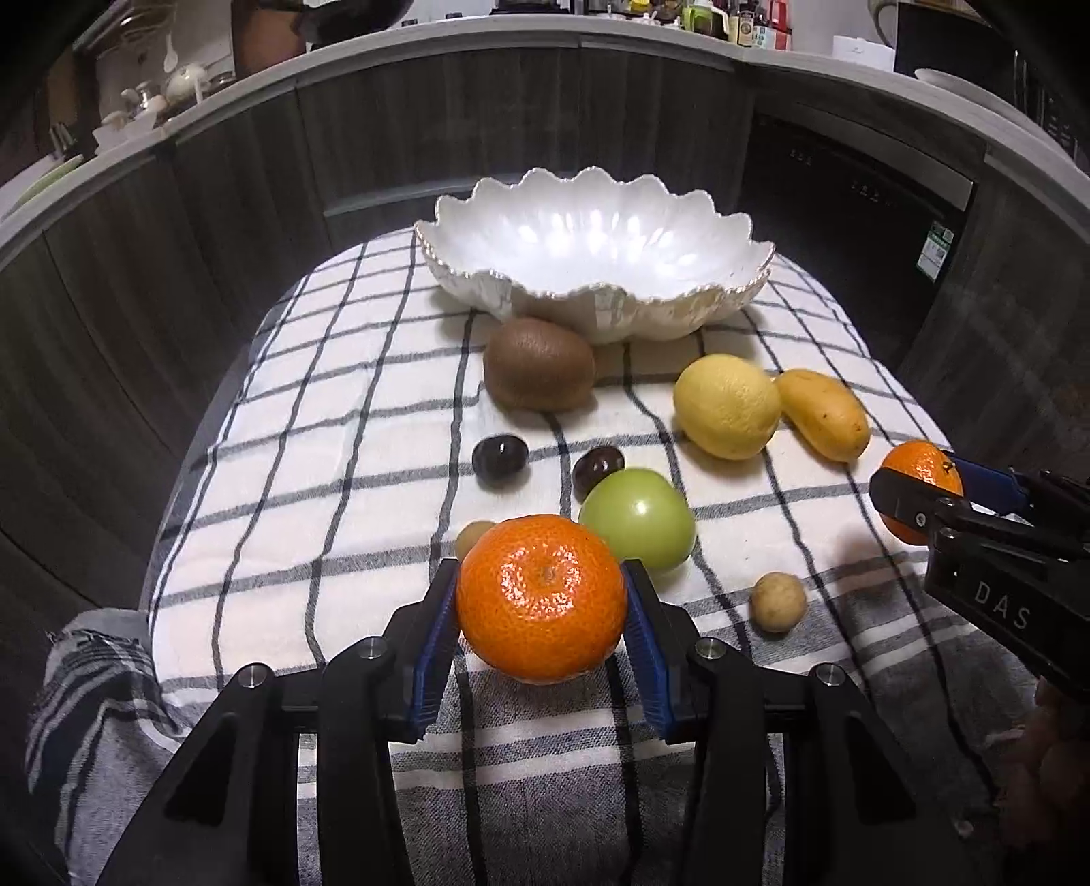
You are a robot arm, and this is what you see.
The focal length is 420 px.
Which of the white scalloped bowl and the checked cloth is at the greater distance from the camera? I think the white scalloped bowl.
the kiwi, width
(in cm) I'd estimate 6 cm.
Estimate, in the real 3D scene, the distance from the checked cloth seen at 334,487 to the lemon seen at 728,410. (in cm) My estimate is 21 cm.
